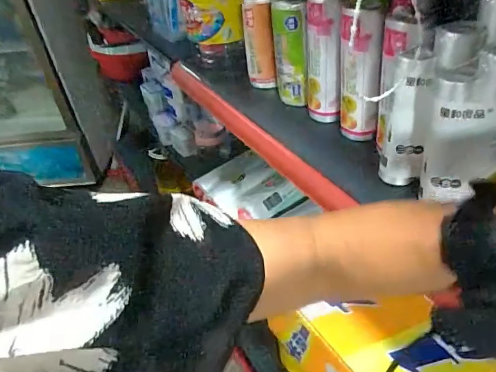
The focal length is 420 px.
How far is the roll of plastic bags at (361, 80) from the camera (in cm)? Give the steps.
Opposite edges: (363, 8), (355, 141)
Real span ~ 19.3 cm
Span in the image = sqrt((363 - 355)**2 + (141 - 8)**2) = 133 px
Depth = focal length * real span / span in the image = 420 * 19.3 / 133 = 60.9 cm
